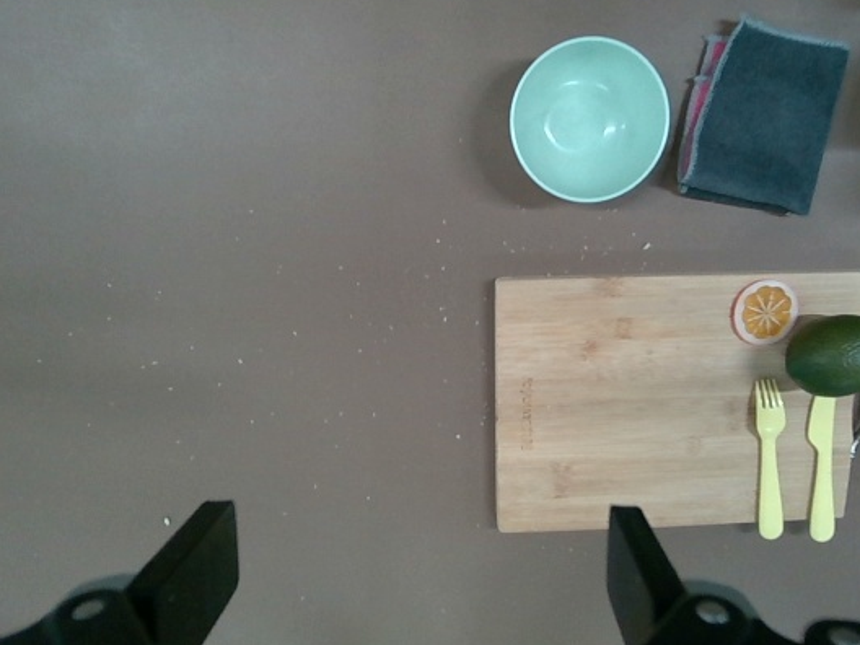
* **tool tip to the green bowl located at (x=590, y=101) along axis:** 0.356 m
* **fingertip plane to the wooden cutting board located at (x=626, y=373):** 0.379 m
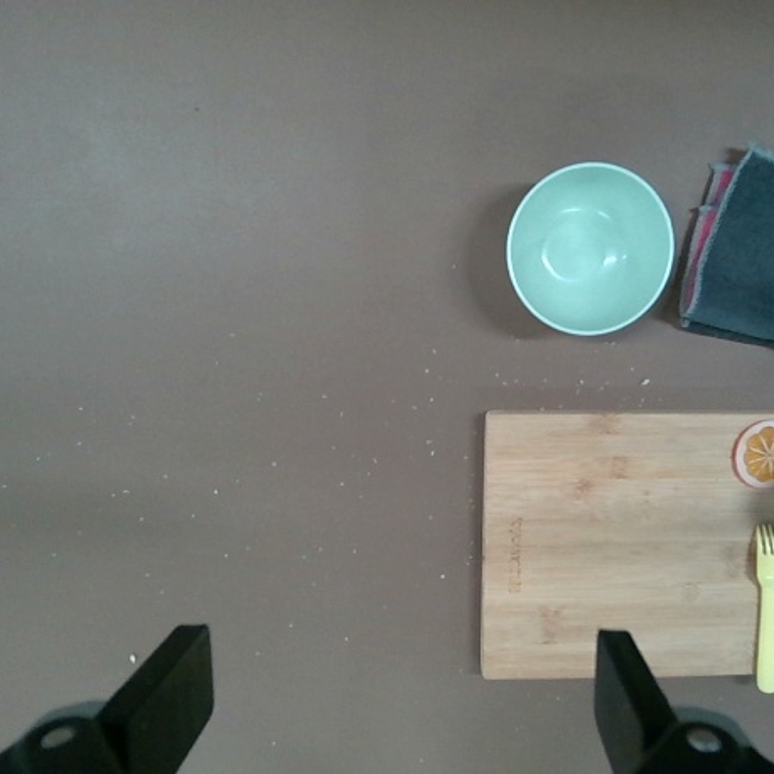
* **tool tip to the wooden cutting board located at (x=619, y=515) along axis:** 0.368 m
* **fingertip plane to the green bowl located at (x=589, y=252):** 0.352 m
